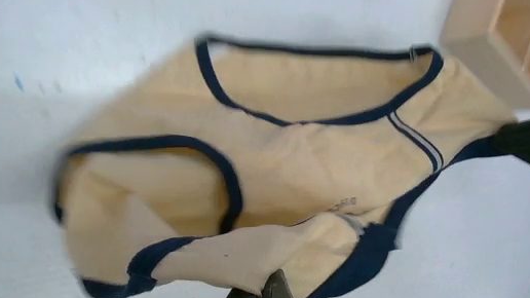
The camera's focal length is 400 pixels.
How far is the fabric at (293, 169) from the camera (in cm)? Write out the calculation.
Physical size ~ 22.9 cm
Opposite edges: (60, 166), (438, 172)
Apparent size = sqrt((438 - 60)**2 + (172 - 166)**2) = 378 px
Distance from the camera = focal length * physical size / apparent size = 400 * 22.9 / 378 = 24.2 cm
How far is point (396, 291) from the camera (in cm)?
43.7
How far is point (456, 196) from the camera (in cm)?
47.4
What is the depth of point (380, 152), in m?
0.252
